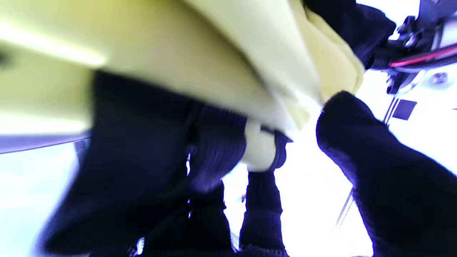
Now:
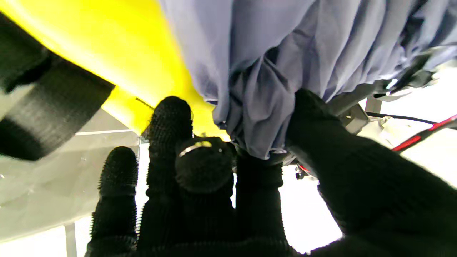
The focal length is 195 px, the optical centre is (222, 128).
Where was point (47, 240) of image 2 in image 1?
[55, 154]
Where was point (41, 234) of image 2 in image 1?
[48, 148]
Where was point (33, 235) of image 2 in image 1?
[40, 148]
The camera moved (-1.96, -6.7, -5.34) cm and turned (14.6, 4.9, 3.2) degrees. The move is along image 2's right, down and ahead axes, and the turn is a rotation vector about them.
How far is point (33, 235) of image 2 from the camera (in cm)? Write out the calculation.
Same point in image 1: (40, 148)
Lens distortion: too large to triangulate
Depth ≈ 42.3 cm
